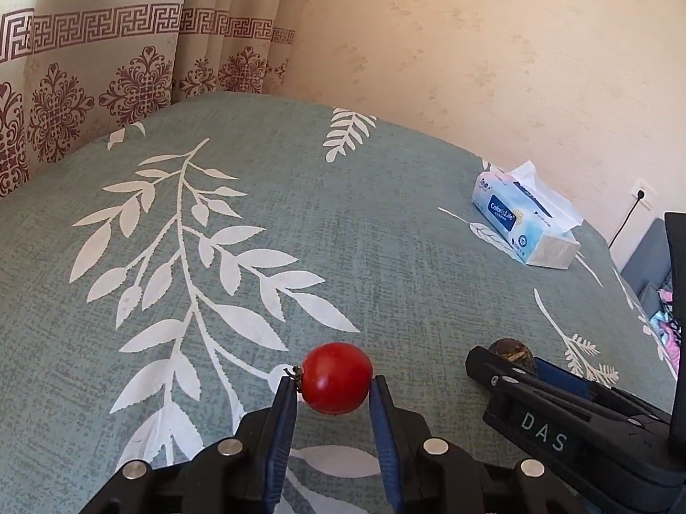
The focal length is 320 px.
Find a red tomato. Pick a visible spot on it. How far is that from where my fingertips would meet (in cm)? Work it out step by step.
Where the fingertips would meet: at (331, 387), depth ≈ 13.1 cm
Red tomato: at (334, 377), depth ≈ 11.3 cm
Ahead = object depth - fingertip depth = 11.3 - 13.1 = -1.8 cm
Right of the fingertips ≈ 0.1 cm
Down from the fingertips ≈ -0.8 cm
Total distance = √(ahead² + right² + down²) = √((-1.8)² + 0.1² + (-0.8)²) = 2.0 cm
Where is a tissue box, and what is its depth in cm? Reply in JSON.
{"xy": [524, 221], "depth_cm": 28.5}
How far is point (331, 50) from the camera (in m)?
0.79
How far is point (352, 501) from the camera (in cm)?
11.8
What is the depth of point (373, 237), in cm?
24.6
